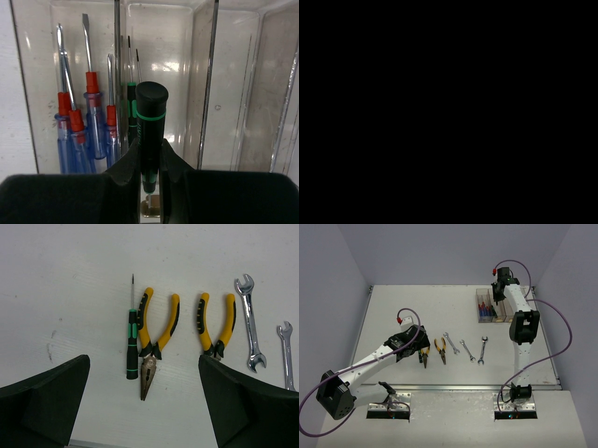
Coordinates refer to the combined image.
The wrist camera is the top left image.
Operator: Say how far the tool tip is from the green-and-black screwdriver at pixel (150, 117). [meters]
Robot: About 0.061m
